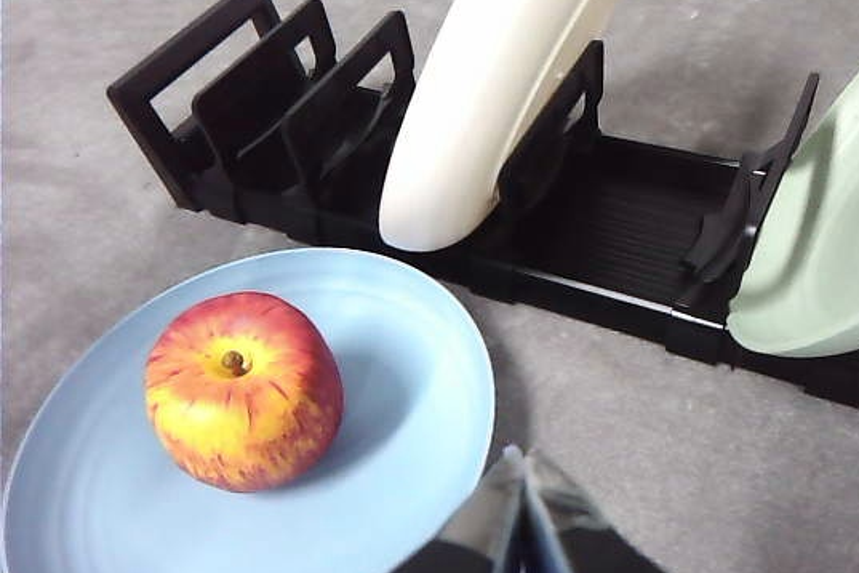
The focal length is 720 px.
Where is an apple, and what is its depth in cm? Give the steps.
Position in the image: (242, 389)
Edges: (189, 310), (298, 474)
Span in pixels = sqrt((298 - 189)^2 + (474 - 310)^2) = 197 px
Actual span ≈ 7.5 cm
Depth = focal length * actual span / span in pixels = 720 * 7.5 / 197 = 27.4 cm
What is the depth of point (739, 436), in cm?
29.2
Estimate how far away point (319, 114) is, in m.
0.35
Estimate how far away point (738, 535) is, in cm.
26.7
